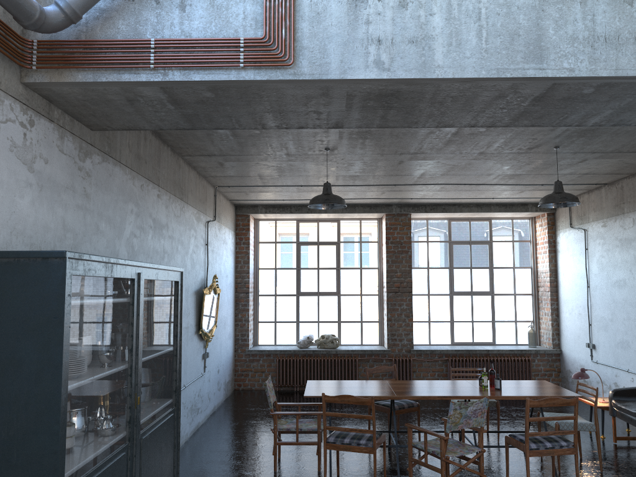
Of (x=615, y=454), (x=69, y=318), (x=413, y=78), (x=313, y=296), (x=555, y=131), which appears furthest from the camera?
(x=313, y=296)

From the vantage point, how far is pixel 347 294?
12.4 m

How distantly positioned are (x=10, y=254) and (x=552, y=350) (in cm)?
1093

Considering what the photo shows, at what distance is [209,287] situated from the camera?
868 centimetres

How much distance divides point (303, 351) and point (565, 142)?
6768 mm

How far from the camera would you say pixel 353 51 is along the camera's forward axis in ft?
11.6

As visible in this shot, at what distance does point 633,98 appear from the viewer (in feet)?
12.8

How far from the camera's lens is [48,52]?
354cm

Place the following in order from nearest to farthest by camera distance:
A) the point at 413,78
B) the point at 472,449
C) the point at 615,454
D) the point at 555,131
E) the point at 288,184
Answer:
the point at 413,78 → the point at 472,449 → the point at 555,131 → the point at 615,454 → the point at 288,184

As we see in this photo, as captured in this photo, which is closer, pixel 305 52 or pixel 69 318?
pixel 69 318

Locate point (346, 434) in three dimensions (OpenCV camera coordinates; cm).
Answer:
(31, 211, 594)

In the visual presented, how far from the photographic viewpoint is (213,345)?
9523 millimetres

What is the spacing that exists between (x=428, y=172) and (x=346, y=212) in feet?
11.1

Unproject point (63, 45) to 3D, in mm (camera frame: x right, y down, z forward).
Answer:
(-1648, -1250, 3569)

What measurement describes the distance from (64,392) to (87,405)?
0.37 meters

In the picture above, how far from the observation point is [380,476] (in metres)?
6.15

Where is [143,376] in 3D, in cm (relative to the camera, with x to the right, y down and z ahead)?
(-133, 105, 420)

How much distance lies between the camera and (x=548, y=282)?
11725mm

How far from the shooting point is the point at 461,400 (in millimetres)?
7596

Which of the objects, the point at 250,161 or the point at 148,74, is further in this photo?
the point at 250,161

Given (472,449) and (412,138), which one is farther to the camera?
(412,138)

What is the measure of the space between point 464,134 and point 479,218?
20.9 ft

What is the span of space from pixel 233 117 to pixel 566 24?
242 centimetres
